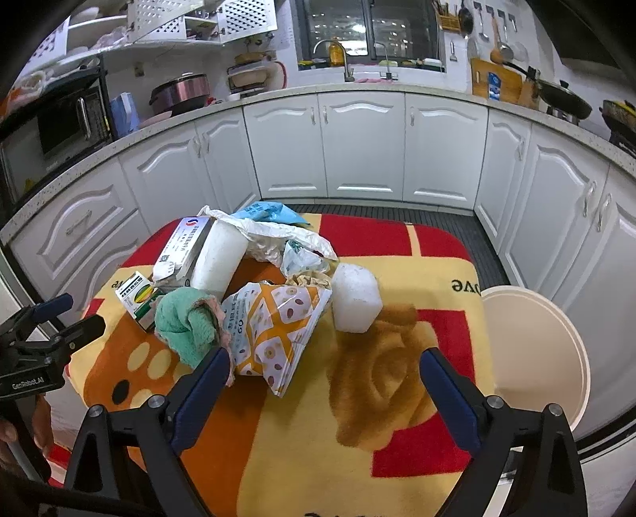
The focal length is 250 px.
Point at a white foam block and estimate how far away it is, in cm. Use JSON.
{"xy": [356, 298], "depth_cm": 19.6}
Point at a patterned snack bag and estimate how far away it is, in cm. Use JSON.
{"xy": [270, 322], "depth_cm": 16.8}
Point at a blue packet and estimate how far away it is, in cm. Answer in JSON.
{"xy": [261, 210], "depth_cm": 33.2}
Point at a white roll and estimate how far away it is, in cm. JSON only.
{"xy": [226, 245], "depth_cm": 22.7}
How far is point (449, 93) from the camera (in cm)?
82.6
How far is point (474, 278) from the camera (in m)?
0.257
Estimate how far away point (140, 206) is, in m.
0.659
